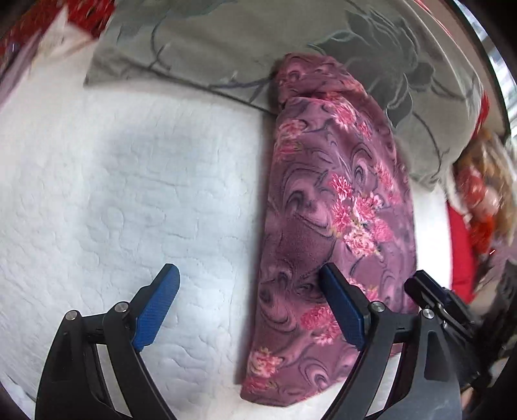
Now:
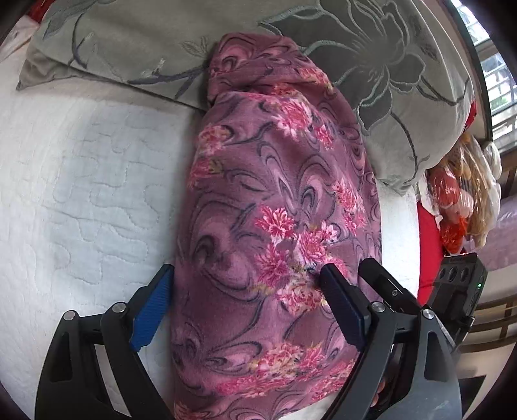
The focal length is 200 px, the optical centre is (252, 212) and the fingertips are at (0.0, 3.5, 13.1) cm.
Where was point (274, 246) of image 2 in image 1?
[340, 202]
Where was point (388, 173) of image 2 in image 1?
[416, 168]
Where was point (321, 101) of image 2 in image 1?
[360, 105]
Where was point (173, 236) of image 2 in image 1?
[259, 202]
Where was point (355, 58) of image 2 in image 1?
[380, 69]
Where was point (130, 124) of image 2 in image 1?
[214, 119]
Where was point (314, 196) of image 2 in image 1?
[363, 173]
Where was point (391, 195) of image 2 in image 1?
[421, 189]
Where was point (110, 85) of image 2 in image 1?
[188, 87]
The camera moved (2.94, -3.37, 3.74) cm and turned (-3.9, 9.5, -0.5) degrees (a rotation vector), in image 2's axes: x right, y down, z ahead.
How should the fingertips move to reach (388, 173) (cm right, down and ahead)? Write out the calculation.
In image 1: (416, 168)
Lens distortion: too large to triangulate
Depth ≈ 24.6 cm
Right of the camera ≈ 20.6 cm
Down from the camera ≈ -5.8 cm
From the fingertips = (right, down, depth) − fingertips = (20.6, -5.8, 24.6) − (0.0, 3.5, 13.1) = (20.6, -9.3, 11.5) cm
Between the fingers? no
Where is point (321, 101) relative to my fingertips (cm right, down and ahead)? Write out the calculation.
In image 1: (360, 105)
Lens distortion: too large to triangulate
Depth ≈ 14.2 cm
Right of the camera ≈ 5.9 cm
Down from the camera ≈ -9.4 cm
From the fingertips = (right, down, depth) − fingertips = (5.9, -9.4, 14.2) − (0.0, 3.5, 13.1) = (5.9, -12.9, 1.1) cm
Between the fingers? no
